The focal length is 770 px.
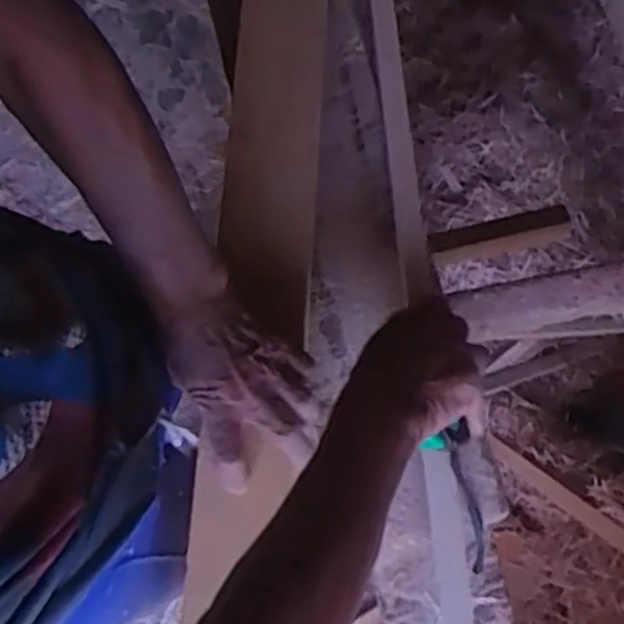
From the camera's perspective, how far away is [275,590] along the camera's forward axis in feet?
1.35

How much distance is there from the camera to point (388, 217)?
0.69 m

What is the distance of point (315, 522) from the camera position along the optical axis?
44.7cm

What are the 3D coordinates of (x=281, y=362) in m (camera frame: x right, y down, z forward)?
(-0.022, 0.037, 0.583)

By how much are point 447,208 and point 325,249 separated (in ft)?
2.11

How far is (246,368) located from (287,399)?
0.04m

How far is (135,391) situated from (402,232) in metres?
0.29

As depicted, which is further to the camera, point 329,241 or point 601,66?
point 601,66

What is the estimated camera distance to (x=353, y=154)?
700 millimetres

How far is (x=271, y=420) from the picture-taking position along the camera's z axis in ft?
1.88

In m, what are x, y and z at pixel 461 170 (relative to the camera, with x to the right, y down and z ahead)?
(0.253, -0.239, 1.271)

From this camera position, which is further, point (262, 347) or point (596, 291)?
point (596, 291)

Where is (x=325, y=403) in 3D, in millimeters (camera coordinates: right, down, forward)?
(12, 78, 663)

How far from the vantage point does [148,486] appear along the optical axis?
50.0cm

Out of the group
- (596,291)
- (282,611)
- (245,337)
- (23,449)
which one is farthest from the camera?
(596,291)

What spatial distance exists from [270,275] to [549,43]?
929 mm

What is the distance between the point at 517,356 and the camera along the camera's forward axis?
50.61 inches

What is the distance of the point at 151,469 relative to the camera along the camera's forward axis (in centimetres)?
50.1

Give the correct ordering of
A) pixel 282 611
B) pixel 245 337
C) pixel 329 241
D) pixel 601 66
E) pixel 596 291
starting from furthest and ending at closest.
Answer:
1. pixel 601 66
2. pixel 596 291
3. pixel 329 241
4. pixel 245 337
5. pixel 282 611

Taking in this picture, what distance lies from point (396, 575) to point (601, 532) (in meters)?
0.55

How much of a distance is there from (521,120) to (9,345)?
1012mm

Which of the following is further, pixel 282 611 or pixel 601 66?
pixel 601 66

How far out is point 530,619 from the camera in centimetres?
121.5
